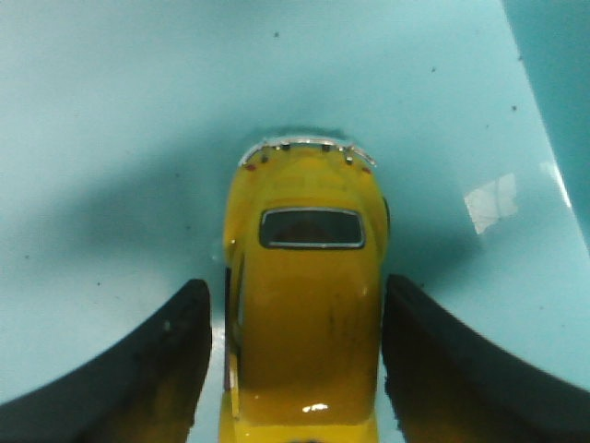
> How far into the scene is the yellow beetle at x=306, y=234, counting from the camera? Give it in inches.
4.3
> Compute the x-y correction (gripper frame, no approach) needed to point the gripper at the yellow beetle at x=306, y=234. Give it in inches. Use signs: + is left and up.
[-0.1, 1.1]
